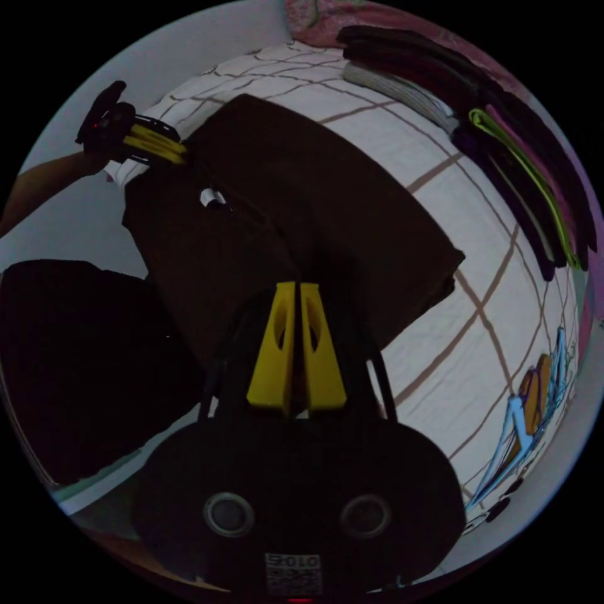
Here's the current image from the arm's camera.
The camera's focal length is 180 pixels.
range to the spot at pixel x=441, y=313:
0.26 m
